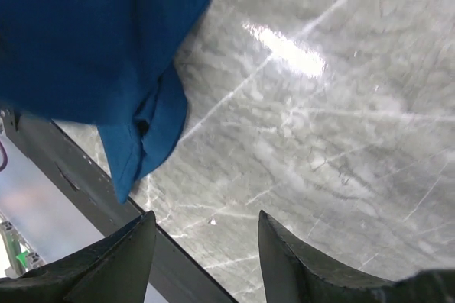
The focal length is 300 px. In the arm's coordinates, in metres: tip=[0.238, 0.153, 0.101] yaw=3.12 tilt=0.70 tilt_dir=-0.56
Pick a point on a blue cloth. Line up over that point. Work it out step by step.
Blue cloth: at (86, 61)
Going straight down, the gripper lands at: (285, 155)
Offset right in the picture ≈ -0.104 m
Offset up in the picture ≈ 0.063 m
Picture right, in the arm's axes = (cos(yaw), sin(yaw)) = (cos(3.12), sin(3.12)) = (-1.000, 0.022)
Picture up, in the arm's axes = (-sin(yaw), cos(yaw)) = (-0.022, -1.000)
Move = offset right × picture right + offset up × picture up = -0.104 × (-1.000, 0.022) + 0.063 × (-0.022, -1.000) = (0.103, -0.065) m
Goal = tip + move = (0.238, 0.153) + (0.103, -0.065) = (0.341, 0.088) m
Length of the move = √(0.103² + (-0.065)²) = 0.122 m
Lined up to begin with (within 0.02 m)? 0.122 ≥ 0.02, so no
